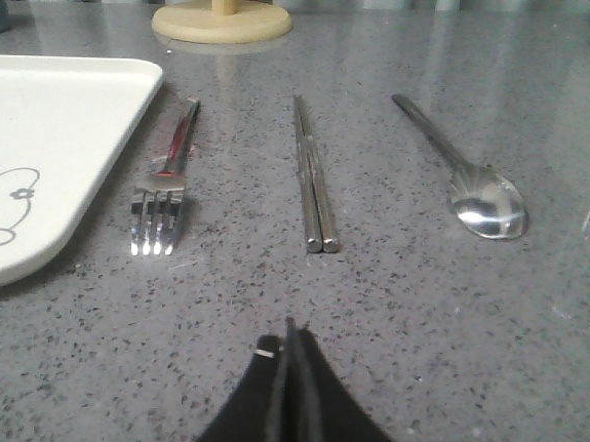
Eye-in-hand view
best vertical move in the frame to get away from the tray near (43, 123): down
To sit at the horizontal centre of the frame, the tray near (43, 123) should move right.
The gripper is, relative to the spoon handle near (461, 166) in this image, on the left.
